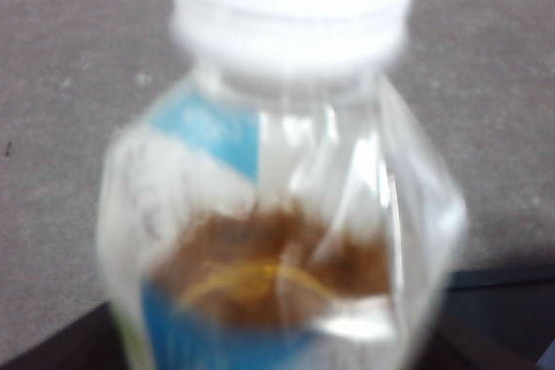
Give the horizontal offset in the image from the fingertips to the bottle at <282, 207>. (Unit: m)
Answer: right 0.012 metres
After going 0.5 metres forward, am I still short of the bottle at <282, 207>?
[1] No
[2] Yes
Answer: 1
